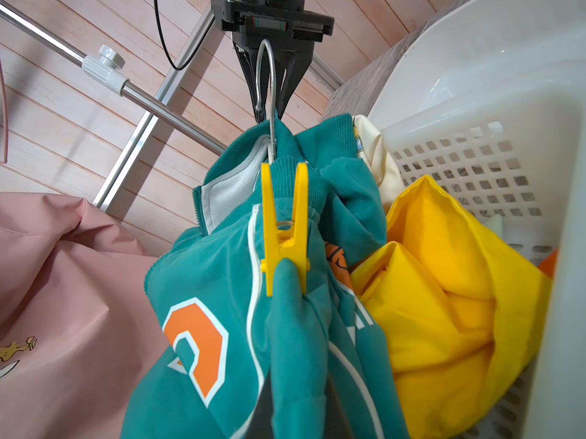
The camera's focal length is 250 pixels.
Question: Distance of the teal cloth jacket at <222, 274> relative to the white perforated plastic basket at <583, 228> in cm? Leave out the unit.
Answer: 14.8

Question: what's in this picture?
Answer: Clothes by a metal rail, including a hanging teal garment with a clip on it and a pink one to the left, plus a plastic basket on the right and a black gripper at the top.

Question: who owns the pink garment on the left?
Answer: Can't tell who owns it from the photo.

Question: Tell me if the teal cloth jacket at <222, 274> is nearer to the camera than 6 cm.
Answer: No

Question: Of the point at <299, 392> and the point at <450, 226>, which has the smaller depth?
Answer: point at <299, 392>

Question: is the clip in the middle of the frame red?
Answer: No, the clip is yellow.

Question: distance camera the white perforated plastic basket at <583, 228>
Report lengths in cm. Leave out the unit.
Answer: 8.0

